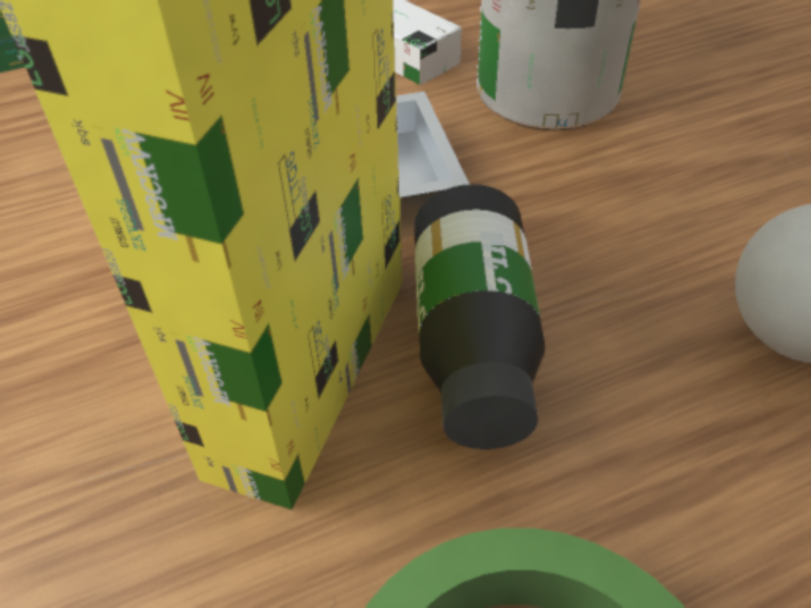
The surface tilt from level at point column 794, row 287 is 61 deg.
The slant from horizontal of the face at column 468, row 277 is 12 deg.
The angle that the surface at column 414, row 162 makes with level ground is 0 deg.
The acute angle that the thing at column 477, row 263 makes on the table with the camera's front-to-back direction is 0 deg.
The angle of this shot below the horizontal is 48 deg.
